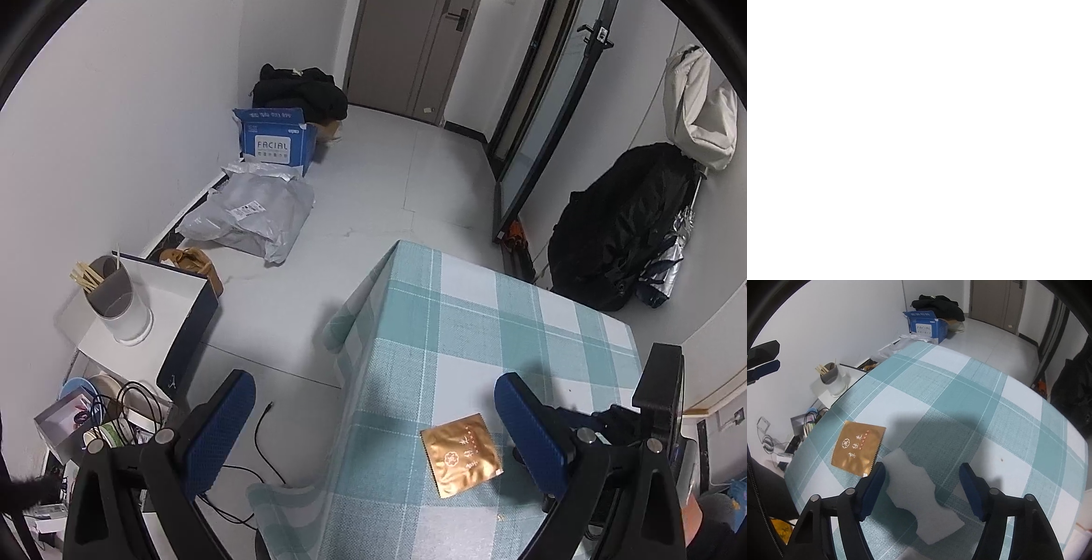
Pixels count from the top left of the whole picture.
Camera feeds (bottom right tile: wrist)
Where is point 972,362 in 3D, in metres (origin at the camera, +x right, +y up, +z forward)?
(0.083, 0.112, 0.191)

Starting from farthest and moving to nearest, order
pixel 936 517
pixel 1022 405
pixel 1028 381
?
1. pixel 1028 381
2. pixel 1022 405
3. pixel 936 517

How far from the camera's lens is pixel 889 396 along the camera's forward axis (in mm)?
169

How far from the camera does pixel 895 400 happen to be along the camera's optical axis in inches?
6.50

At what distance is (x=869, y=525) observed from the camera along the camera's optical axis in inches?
3.95

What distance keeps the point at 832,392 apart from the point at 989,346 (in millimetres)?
1370

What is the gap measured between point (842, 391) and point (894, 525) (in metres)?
0.712

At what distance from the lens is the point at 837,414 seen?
0.537ft

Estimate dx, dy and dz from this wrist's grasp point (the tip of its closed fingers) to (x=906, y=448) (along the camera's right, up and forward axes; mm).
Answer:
(-18, 17, 7)

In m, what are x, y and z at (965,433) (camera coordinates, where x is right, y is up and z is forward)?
(0.046, -0.004, 0.138)

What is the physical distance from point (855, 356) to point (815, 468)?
2.890 feet

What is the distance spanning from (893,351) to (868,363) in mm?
239

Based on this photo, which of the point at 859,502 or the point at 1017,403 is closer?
the point at 859,502

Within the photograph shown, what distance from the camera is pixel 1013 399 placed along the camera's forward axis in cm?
15.3

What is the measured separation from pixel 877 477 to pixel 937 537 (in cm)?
7.6

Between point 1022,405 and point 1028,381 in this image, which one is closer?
point 1022,405

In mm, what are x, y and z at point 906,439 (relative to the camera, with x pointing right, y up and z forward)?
(-18, -10, 140)

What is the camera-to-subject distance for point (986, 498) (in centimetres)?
6.6

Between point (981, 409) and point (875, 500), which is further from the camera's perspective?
point (981, 409)

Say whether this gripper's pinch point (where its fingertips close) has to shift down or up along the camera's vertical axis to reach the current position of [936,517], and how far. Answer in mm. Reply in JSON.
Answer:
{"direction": "down", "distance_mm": 39}

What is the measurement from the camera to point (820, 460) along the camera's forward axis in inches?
5.27

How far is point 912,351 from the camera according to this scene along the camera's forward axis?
0.218 metres

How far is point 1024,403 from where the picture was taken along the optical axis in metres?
0.149

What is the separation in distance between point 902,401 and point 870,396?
51 mm

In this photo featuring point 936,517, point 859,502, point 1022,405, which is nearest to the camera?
point 859,502

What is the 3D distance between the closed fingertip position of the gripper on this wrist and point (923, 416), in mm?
56

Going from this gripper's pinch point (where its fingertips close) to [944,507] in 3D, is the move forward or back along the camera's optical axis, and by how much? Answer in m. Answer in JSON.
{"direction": "back", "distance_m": 0.023}
